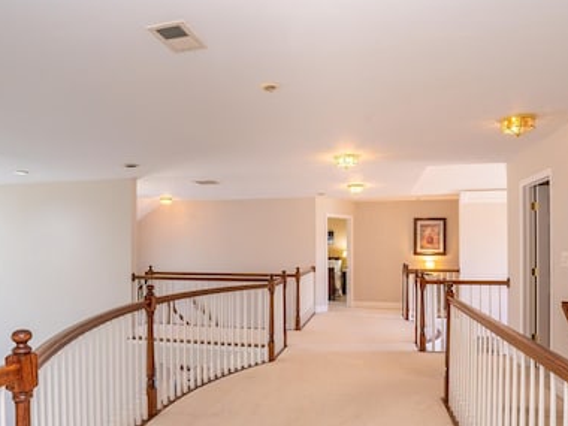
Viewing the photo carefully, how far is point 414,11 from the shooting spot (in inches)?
83.2

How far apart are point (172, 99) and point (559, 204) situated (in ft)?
11.4

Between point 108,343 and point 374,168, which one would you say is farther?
point 374,168

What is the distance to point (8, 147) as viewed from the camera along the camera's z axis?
14.9 feet

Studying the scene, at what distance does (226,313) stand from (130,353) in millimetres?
1952

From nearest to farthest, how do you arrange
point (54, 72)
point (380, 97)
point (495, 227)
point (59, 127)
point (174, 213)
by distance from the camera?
point (54, 72), point (380, 97), point (59, 127), point (495, 227), point (174, 213)

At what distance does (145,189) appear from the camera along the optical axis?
810cm

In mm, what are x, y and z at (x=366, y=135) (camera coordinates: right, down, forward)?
(753, -704, 4284)

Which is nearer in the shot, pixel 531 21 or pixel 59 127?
pixel 531 21

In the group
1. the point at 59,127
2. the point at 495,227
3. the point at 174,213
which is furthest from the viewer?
the point at 174,213

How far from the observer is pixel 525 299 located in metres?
5.00

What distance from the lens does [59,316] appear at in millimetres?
6855

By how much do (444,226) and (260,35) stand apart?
8.46m

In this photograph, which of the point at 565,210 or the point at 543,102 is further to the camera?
the point at 565,210

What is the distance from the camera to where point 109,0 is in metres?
1.95

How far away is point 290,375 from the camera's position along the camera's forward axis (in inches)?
186

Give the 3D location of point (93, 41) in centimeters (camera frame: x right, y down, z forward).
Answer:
(-98, -87, 230)

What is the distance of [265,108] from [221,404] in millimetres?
2558

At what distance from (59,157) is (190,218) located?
182 inches

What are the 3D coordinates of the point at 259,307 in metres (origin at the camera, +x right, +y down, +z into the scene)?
(-0.33, 1.22, 5.69)

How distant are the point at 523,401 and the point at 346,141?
2.89 meters

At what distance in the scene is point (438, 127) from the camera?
13.3 feet

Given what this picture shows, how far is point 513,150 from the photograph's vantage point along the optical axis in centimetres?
502
